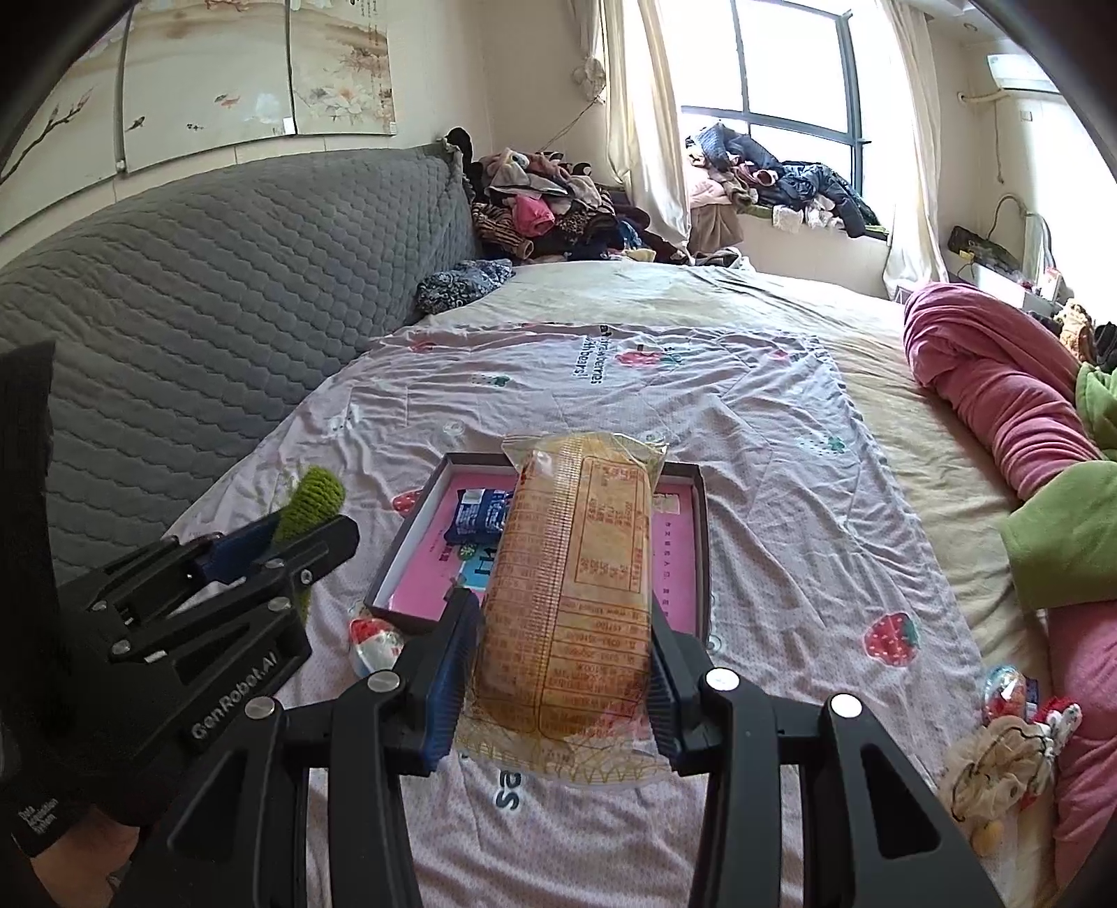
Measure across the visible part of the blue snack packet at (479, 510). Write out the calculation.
Real size ≈ 6.4 cm
Edge pixels: (469, 545), (486, 488)
Size in the image = sqrt((486 - 469)^2 + (545 - 488)^2) = 59 px
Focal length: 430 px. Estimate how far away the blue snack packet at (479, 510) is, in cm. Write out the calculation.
Distance from the camera = focal length * real size / size in the image = 430 * 6.4 / 59 = 46.6 cm
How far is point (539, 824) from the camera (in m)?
0.22
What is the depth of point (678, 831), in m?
0.21
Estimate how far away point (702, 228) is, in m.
2.07
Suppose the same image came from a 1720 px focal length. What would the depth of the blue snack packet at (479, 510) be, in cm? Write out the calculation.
Distance from the camera = focal length * real size / size in the image = 1720 * 6.4 / 59 = 186.6 cm
